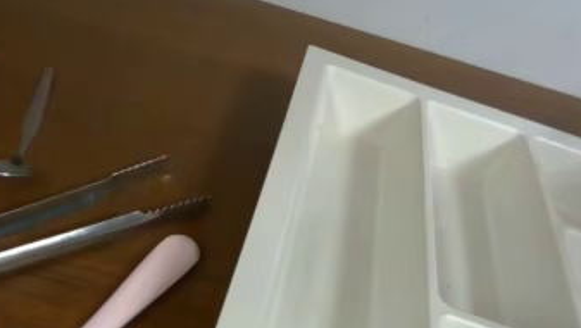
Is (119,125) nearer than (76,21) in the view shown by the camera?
Yes

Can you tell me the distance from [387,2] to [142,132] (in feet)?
1.086

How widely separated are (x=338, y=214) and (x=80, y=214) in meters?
0.161

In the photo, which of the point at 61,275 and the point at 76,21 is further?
the point at 76,21

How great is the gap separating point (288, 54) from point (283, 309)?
0.287m

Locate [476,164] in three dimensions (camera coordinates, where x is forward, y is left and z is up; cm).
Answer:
(42.7, -13.8, -0.1)

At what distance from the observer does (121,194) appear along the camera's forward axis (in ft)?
1.062

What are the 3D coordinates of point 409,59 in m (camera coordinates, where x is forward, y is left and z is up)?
(0.589, -0.121, 0.107)

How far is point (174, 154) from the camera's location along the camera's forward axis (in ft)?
1.201

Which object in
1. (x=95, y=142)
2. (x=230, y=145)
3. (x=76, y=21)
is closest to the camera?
(x=95, y=142)

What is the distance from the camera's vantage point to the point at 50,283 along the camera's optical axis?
264 millimetres

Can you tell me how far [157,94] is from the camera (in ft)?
1.352

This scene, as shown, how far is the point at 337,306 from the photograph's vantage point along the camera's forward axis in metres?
0.308

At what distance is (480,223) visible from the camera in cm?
40.4

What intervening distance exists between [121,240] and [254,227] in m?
0.082

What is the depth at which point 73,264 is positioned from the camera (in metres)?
0.276

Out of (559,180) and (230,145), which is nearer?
(230,145)

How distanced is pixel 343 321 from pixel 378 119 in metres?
0.165

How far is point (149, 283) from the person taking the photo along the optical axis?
10.81 inches

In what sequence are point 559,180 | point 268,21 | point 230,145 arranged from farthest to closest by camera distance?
1. point 268,21
2. point 559,180
3. point 230,145

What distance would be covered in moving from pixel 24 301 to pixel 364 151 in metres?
0.255

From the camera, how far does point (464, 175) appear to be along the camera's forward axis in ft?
1.413

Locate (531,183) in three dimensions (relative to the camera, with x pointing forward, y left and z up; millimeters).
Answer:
(382, -160, -13)
